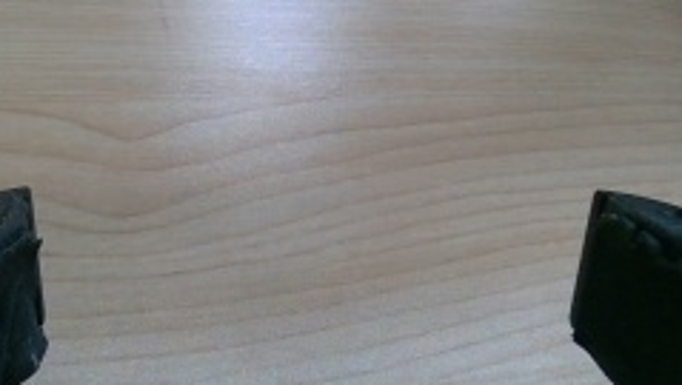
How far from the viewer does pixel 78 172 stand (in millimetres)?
141

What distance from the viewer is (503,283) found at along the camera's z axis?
0.501ft

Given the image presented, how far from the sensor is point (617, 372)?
0.094 metres

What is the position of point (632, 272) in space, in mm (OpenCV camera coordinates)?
(38, 11, 89)

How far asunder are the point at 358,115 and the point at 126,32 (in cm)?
7.3

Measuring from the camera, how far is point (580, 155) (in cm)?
19.3

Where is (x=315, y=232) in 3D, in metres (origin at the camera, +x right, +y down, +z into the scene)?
(-0.006, 0.010, 0.148)

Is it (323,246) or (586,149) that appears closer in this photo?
(323,246)

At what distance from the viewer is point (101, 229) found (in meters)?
0.132

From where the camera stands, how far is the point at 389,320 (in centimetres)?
13.7

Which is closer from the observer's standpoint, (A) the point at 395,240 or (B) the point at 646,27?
(A) the point at 395,240

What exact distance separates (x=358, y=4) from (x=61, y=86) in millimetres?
108

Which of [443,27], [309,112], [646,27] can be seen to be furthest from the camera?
[646,27]

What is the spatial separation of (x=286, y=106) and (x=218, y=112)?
0.020 m

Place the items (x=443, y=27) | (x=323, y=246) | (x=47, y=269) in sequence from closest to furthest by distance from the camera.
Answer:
1. (x=47, y=269)
2. (x=323, y=246)
3. (x=443, y=27)

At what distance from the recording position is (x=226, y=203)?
0.147 meters

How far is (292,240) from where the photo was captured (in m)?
0.145

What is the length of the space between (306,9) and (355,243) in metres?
0.097

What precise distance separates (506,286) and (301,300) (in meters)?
0.050

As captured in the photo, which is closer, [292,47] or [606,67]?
[292,47]

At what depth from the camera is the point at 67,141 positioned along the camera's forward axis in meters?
0.146

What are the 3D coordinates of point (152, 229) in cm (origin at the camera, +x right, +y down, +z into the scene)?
(-4.3, 0.8, 13.6)

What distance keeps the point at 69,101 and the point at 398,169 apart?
89 mm
